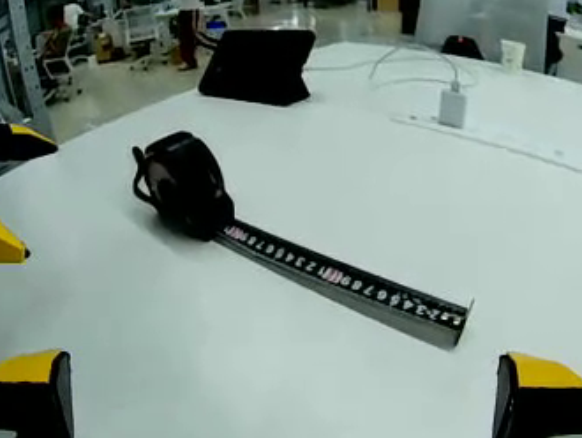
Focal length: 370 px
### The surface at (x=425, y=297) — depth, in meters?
0.244 meters

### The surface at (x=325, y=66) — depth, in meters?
0.803 meters

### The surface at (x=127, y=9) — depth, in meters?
4.221 meters

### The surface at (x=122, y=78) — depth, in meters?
3.680 meters

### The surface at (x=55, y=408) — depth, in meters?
0.071 meters

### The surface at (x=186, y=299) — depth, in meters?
0.275 meters

